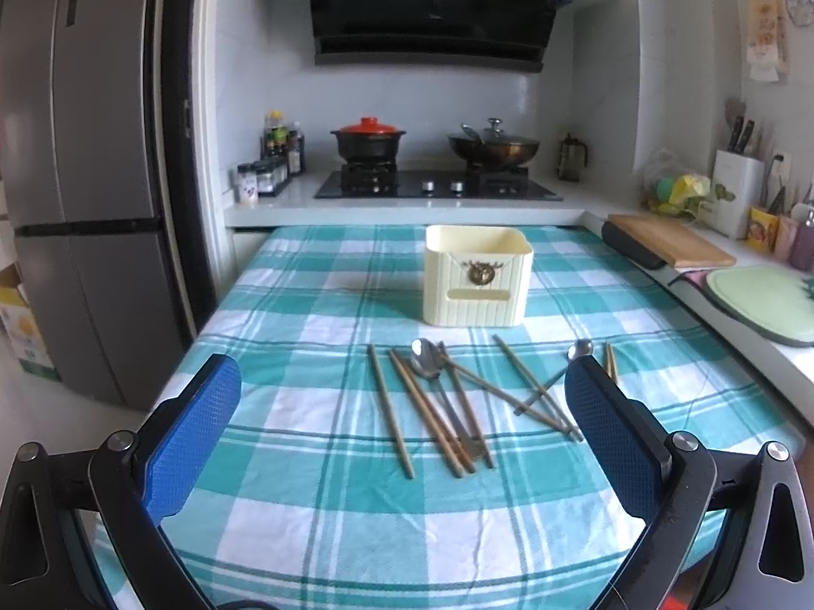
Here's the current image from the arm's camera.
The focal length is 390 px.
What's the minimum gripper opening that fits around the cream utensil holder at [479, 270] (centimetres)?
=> 15.7
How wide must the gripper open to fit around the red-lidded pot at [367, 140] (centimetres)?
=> 20.3
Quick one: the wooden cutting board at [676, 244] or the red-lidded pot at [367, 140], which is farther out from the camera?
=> red-lidded pot
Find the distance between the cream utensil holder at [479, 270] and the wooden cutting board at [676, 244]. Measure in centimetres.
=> 53.3
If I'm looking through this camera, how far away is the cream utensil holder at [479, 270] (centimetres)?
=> 54.5
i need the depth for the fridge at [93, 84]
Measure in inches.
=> 30.1
